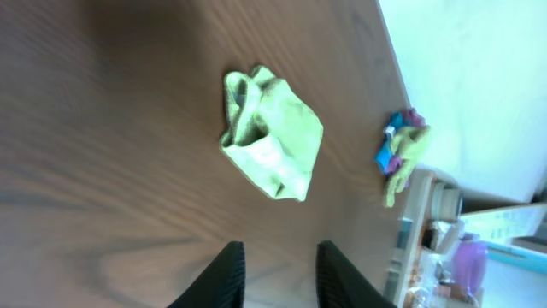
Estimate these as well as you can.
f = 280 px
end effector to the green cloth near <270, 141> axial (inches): 7
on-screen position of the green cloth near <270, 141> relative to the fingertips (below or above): above
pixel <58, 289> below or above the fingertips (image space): below
